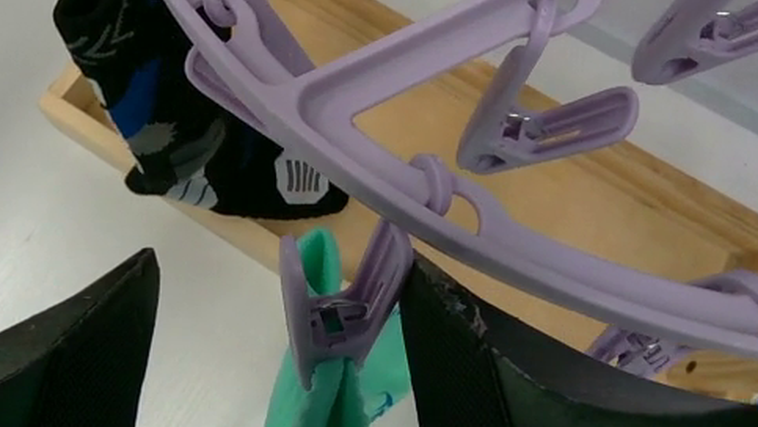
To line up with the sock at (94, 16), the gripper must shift left.
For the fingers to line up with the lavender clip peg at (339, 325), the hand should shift 0.6 in right.
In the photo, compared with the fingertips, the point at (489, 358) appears lower.
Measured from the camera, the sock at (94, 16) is 7.6 in away.
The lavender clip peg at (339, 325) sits 5.5 in from the camera.
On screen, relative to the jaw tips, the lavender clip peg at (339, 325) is lower.
